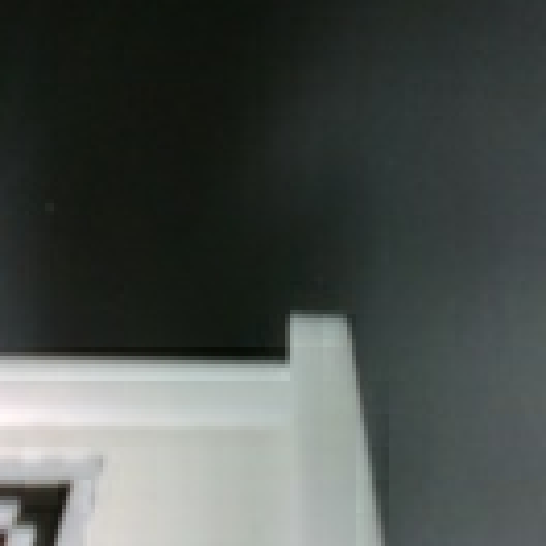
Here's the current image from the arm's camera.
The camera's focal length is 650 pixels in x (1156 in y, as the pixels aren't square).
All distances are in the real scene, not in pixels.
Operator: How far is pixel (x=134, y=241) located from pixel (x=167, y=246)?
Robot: The direct distance between pixel (x=134, y=241) and pixel (x=167, y=246) works out to 0.7 cm.
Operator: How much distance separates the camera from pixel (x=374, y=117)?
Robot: From the look of it, pixel (x=374, y=117) is 13.1 cm from the camera.
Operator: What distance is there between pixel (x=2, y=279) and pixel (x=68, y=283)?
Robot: Taking depth into account, pixel (x=2, y=279) and pixel (x=68, y=283) are 1.4 cm apart.
